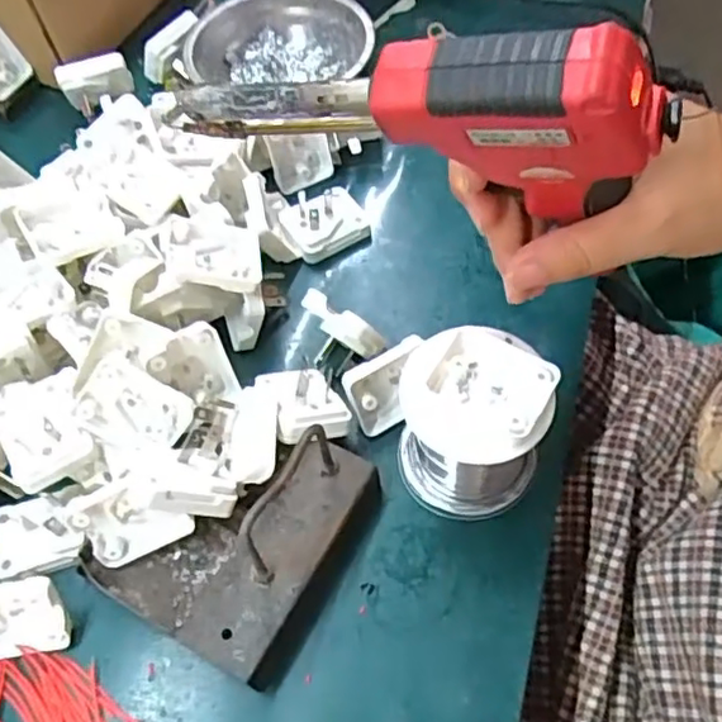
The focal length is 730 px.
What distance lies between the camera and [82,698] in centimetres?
31.6

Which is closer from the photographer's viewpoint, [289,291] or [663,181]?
[663,181]

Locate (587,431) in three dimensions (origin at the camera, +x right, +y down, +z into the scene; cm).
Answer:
(13.6, 4.2, 43.8)

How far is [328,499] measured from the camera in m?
0.337

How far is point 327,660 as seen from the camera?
32.1cm

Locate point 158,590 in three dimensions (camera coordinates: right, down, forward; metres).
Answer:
(-0.093, 0.106, 0.334)

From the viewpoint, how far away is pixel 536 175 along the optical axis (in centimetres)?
25.9

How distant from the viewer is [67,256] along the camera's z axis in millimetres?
390

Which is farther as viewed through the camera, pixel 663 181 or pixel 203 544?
pixel 203 544

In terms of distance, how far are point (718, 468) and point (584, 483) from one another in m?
0.076

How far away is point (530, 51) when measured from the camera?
21.8 cm

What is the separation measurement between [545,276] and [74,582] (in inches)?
10.13

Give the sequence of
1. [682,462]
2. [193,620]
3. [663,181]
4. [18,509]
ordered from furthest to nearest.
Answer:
[682,462]
[18,509]
[193,620]
[663,181]

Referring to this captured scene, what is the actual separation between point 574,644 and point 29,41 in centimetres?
52.4

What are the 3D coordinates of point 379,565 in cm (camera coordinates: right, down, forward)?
(0.9, 9.6, 34.2)

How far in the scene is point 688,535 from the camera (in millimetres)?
381

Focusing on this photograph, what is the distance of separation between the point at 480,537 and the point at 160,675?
15.8cm

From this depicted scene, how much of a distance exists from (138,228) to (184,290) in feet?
0.183

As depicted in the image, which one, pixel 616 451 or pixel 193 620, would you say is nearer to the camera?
pixel 193 620

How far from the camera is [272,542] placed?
329mm

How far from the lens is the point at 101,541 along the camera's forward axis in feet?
1.110

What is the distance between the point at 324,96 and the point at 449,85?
50mm

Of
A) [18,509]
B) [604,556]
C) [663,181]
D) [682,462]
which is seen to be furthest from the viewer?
[682,462]
